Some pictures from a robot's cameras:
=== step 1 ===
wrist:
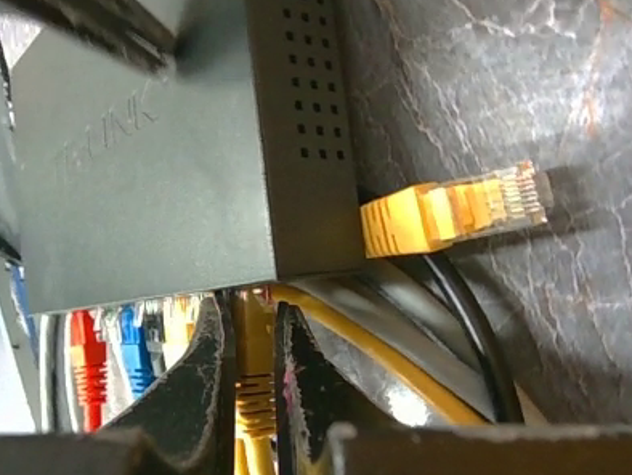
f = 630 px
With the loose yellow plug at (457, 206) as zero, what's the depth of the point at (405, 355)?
2.8 cm

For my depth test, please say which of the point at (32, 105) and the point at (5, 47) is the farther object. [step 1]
the point at (5, 47)

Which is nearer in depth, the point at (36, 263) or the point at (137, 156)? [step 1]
the point at (137, 156)

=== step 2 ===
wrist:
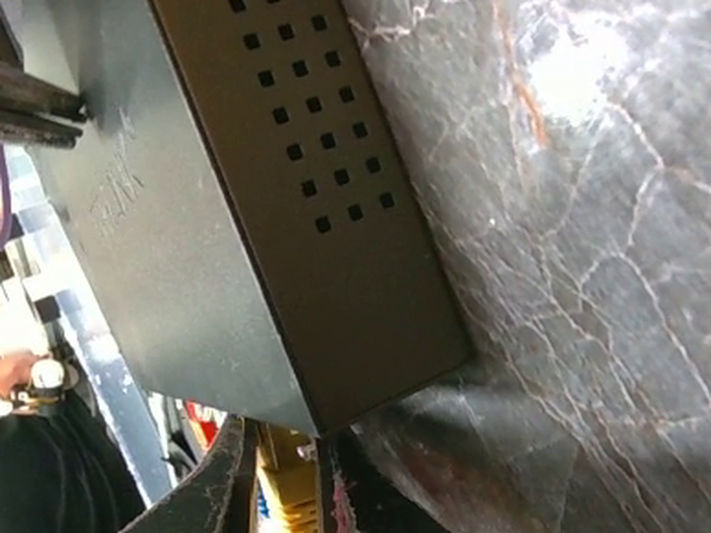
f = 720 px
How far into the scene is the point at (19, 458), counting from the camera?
92.2 cm

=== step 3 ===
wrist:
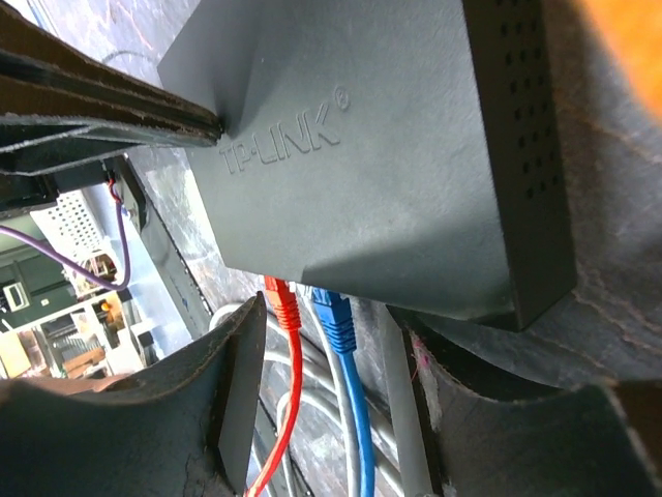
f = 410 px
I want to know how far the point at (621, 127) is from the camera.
7.5 cm

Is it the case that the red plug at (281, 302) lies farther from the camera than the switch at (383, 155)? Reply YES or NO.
YES

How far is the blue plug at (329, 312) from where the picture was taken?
15.3 cm

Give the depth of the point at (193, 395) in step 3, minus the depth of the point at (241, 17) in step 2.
-2.5 cm

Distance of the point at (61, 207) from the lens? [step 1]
20.6 cm

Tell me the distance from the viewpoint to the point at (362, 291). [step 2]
9.7 cm

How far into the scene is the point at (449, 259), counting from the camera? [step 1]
14.7 cm

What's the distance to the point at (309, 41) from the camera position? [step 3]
9.7 cm

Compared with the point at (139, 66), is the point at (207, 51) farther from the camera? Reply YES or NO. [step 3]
NO

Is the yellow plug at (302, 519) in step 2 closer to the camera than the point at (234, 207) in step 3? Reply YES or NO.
YES

